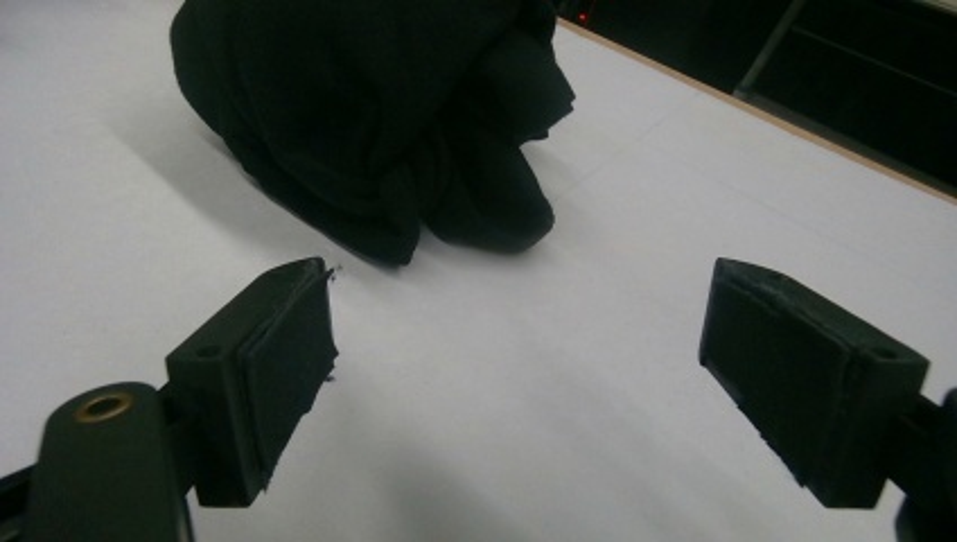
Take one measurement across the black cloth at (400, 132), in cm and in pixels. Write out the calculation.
Actual size ≈ 12.5 cm
Edge pixels: (217, 132), (545, 132)
Apparent size = 545 - 217 = 328 px
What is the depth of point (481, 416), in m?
0.145
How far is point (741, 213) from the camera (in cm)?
27.6
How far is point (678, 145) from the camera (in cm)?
32.2
